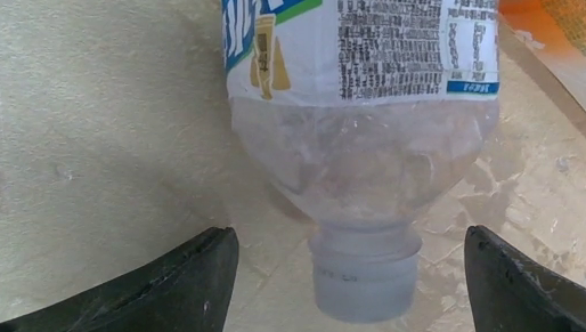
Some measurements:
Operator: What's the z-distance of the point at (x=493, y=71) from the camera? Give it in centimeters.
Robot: 11 cm
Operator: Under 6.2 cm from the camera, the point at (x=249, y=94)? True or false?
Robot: false
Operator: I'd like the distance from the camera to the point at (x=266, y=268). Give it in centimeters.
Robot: 17 cm
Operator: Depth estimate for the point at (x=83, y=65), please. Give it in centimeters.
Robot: 14 cm
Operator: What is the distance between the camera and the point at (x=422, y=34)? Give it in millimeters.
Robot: 101 mm
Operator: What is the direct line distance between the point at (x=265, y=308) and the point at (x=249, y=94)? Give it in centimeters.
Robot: 9 cm
